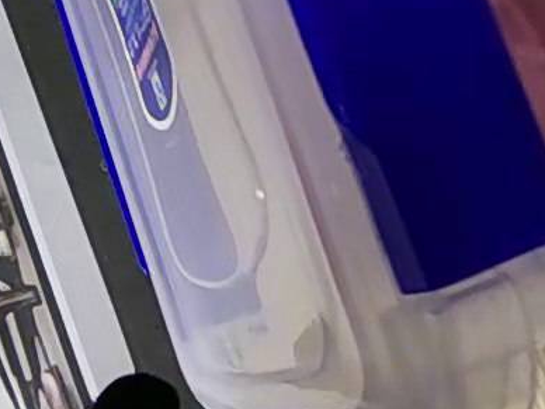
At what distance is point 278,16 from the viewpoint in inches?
4.89

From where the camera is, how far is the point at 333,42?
0.124 metres

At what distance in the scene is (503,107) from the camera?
0.128 metres

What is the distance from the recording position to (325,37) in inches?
4.89

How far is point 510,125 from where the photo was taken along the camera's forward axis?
12.8 cm
